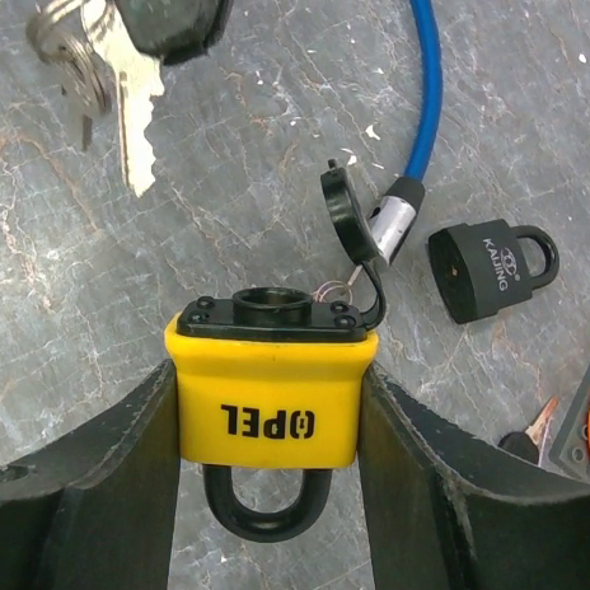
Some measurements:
The breadth of the black lock at x=487, y=282 is about 5.1 cm.
The yellow lock at x=270, y=350 is approximately 4.2 cm in width.
